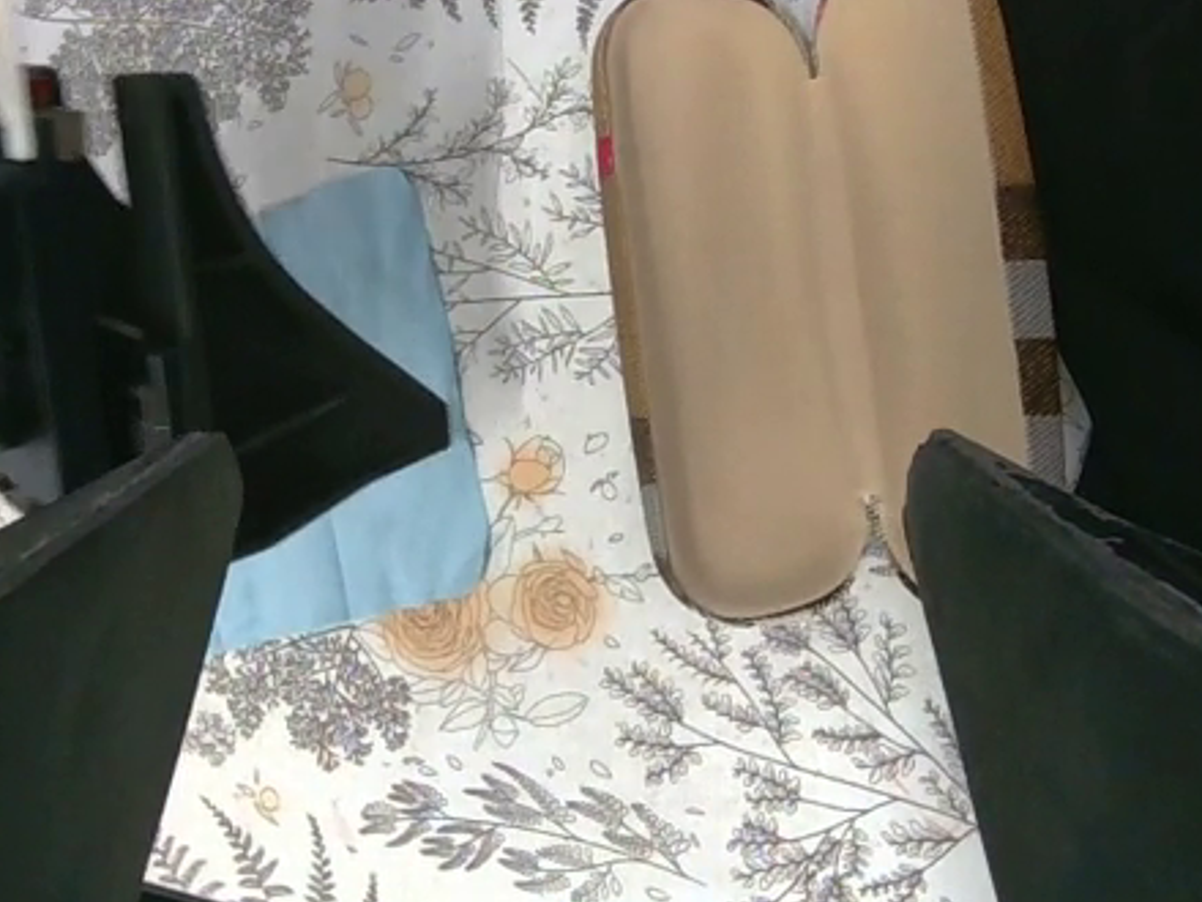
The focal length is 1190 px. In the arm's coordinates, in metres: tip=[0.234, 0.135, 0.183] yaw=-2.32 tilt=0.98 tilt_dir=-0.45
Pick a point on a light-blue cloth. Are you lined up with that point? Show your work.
Light-blue cloth: pixel (386, 556)
Spot straight below the gripper: (839, 408)
Error right in the picture ≈ -0.141 m
Error up in the picture ≈ -0.047 m
Picture right, in the arm's axes = (cos(yaw), sin(yaw)) = (cos(-2.32), sin(-2.32)) = (-0.681, -0.732)
Picture up, in the arm's axes = (-sin(yaw), cos(yaw)) = (0.732, -0.681)
Move = error right × picture right + error up × picture up = -0.141 × (-0.681, -0.732) + (-0.047) × (0.732, -0.681) = (0.062, 0.135) m
Target = tip + move = (0.234, 0.135) + (0.062, 0.135) = (0.296, 0.270) m
Distance to move = √(0.062² + 0.135²) = 0.149 m
Lined up (within 0.02 m)? 0.149 ≥ 0.02, so no
